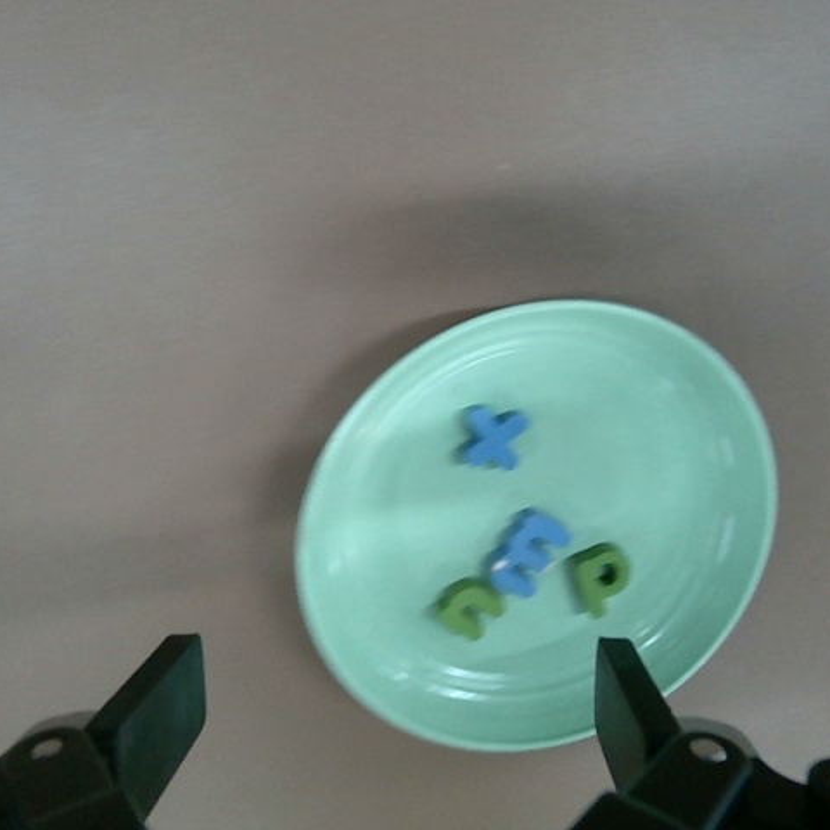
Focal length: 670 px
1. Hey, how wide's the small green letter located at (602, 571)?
Around 1.0 inches, I'd say.
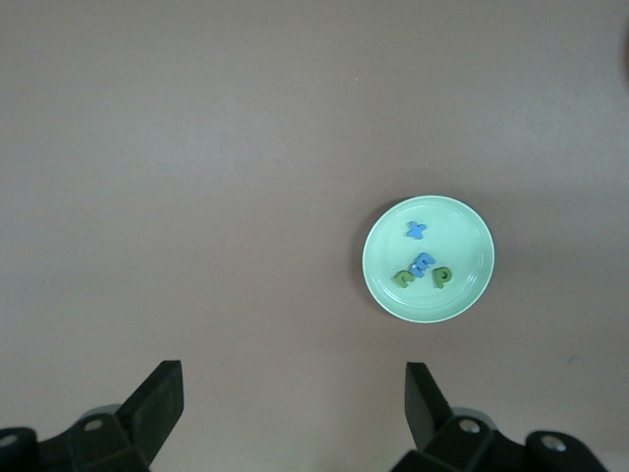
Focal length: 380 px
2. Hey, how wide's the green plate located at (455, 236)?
Around 7.8 inches, I'd say.
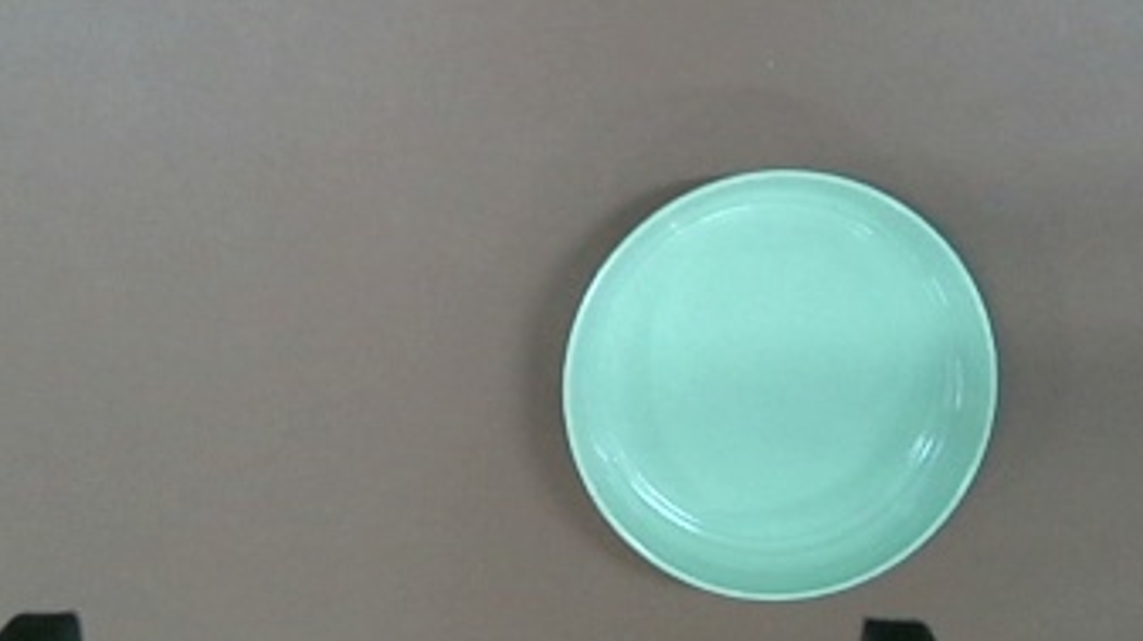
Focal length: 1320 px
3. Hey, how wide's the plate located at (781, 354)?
Around 7.8 inches, I'd say.
